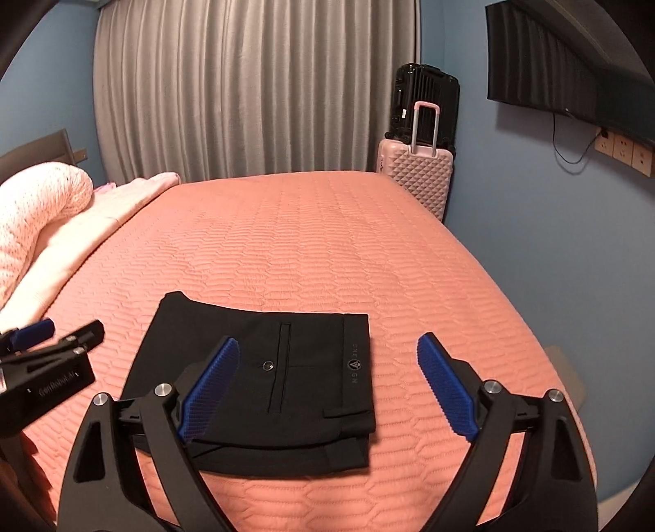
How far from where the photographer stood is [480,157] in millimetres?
990

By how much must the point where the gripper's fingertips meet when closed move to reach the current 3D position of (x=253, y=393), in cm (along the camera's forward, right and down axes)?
(12.2, -8.0, 10.7)

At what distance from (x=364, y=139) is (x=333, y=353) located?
1417 millimetres

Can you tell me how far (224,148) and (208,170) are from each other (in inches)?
7.63

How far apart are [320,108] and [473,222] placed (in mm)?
1093

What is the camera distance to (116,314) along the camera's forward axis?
36.2 cm

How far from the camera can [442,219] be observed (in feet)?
4.67

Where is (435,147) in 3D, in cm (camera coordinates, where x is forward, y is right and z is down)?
(115.0, 60.0, -63.3)

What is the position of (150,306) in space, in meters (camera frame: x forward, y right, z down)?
(0.391, -0.325, 0.076)

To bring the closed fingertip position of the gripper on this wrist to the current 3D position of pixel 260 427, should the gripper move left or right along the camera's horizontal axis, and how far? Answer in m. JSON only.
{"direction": "left", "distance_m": 0.065}

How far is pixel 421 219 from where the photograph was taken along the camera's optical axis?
0.69 meters

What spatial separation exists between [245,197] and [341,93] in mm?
947

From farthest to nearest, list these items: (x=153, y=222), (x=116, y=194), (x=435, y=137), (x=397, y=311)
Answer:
(x=435, y=137) → (x=116, y=194) → (x=153, y=222) → (x=397, y=311)

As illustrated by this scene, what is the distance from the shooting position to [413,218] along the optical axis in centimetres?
70.2

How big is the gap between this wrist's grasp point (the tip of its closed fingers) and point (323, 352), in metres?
0.17

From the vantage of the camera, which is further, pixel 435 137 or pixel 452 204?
pixel 452 204

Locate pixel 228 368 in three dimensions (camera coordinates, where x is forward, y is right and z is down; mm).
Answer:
(99, -42, 45)

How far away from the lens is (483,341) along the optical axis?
0.33m

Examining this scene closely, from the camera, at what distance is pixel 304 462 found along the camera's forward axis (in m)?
0.19

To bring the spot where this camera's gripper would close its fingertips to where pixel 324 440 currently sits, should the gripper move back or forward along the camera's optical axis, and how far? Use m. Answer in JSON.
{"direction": "forward", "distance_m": 0.069}

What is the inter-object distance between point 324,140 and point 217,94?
0.75m

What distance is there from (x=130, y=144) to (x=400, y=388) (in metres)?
1.99

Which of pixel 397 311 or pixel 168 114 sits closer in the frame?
pixel 397 311

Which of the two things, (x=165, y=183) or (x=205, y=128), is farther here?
(x=205, y=128)

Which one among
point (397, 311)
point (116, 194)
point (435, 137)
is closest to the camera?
point (397, 311)

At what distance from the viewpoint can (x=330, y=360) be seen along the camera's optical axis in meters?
0.28

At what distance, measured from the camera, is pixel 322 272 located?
19.09 inches
